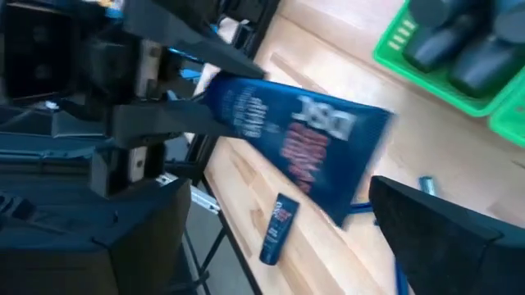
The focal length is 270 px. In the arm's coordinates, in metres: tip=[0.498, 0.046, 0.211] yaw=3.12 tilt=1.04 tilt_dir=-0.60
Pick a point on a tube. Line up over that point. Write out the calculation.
Tube: at (299, 147)
Going straight down, the gripper lands at: (473, 187)
Offset right in the image: about 0.011 m, ignoring height (the point only appears left of the landing spot because of the viewpoint)
Offset up in the image: about 0.017 m
Image right, in the arm's axes = (cos(yaw), sin(yaw)) = (cos(3.12), sin(3.12)) = (-1.000, 0.022)
Image up, in the arm's axes = (-sin(yaw), cos(yaw)) = (-0.022, -1.000)
Move = offset right * image right + offset up * image up = 0.011 * (-1.000, 0.022) + 0.017 * (-0.022, -1.000) = (-0.011, -0.017) m
Goal = tip + move = (0.498, 0.046) + (-0.011, -0.017) = (0.487, 0.029) m
Length of the move = sqrt((-0.011)^2 + (-0.017)^2) = 0.02025 m
Already lined up (within 0.02 m)? 0.02025 >= 0.02, so no
